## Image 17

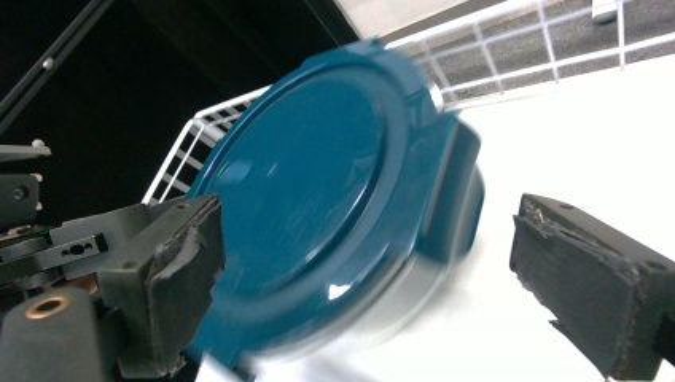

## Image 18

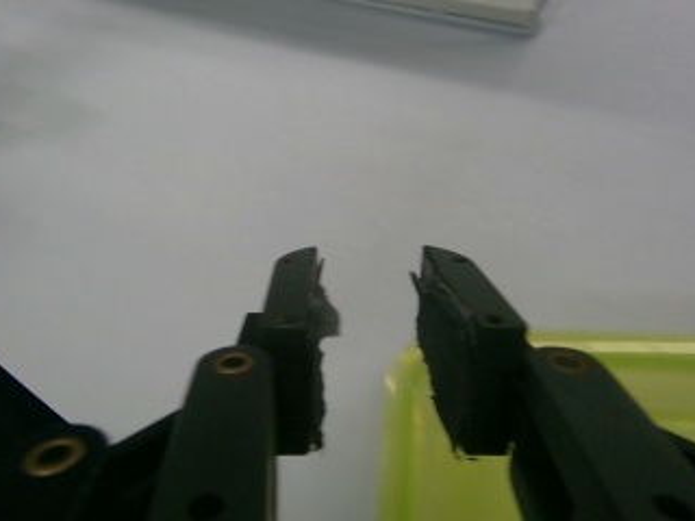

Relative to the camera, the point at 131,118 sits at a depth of 0.313 meters.
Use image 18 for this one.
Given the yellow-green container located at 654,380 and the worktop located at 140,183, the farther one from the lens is the worktop.
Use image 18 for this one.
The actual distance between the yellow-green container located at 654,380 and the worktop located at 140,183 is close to 0.281 meters.
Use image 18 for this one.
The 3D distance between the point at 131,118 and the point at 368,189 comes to 0.179 meters.
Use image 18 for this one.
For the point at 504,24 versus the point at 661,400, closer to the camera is the point at 661,400.
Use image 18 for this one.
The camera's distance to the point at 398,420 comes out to 0.198 meters.
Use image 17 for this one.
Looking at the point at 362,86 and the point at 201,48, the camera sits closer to the point at 362,86.
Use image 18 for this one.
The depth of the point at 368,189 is 0.251 meters.
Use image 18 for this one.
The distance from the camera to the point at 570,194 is 0.228 meters.
